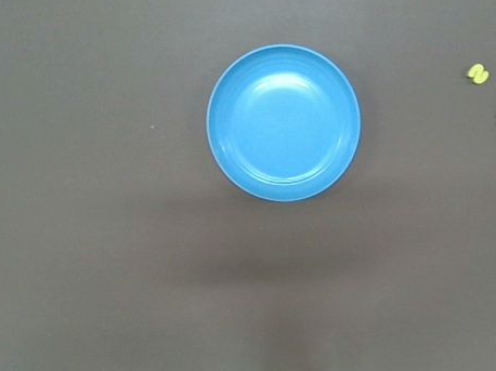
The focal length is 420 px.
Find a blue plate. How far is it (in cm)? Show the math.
Location: (284, 113)
Edge pixels: (283, 44), (283, 200)
Size in the image = 200 - 44 = 156 px
Actual size ≈ 19.6 cm
Distance from the camera = focal length · actual size / size in the image = 420 · 19.6 / 156 = 52.8 cm
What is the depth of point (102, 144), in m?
0.562
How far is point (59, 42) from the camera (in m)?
0.518
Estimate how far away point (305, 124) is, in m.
0.554
